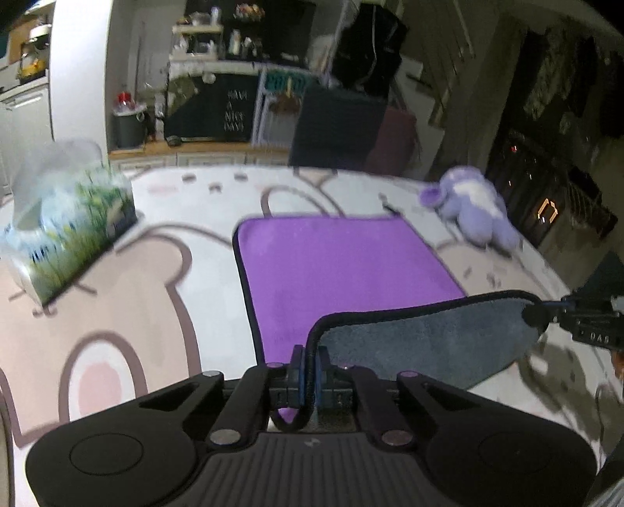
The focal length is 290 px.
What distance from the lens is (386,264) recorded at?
37.1cm

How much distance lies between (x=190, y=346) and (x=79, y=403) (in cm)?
11.7

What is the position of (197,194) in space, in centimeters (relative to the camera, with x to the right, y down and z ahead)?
(-17.1, -13.5, 40.1)

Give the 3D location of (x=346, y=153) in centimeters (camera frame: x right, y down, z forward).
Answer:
(15.4, -57.3, 118.0)

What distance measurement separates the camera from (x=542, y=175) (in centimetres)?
194.8

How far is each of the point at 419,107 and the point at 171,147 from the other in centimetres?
187.4

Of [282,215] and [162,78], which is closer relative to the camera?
[282,215]

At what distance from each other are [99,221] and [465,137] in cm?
335.5

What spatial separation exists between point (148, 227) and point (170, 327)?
0.534 feet

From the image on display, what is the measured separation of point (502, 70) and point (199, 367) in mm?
3385

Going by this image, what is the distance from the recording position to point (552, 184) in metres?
1.877

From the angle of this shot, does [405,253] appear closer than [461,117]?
Yes

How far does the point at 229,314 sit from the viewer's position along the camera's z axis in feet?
0.885

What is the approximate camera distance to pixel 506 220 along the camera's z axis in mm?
471

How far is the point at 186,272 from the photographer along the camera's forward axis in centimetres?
29.3

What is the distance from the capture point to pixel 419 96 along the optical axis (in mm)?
1795

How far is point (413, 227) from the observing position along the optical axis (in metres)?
0.466

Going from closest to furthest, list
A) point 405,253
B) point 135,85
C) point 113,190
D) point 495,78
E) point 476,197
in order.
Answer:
point 113,190 → point 405,253 → point 476,197 → point 135,85 → point 495,78

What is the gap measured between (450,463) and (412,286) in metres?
0.324

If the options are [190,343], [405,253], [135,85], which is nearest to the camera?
[190,343]

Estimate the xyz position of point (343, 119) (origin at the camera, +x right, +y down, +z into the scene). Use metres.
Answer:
(0.128, -0.670, 1.040)

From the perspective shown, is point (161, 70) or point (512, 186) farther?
point (512, 186)

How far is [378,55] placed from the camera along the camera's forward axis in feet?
4.780
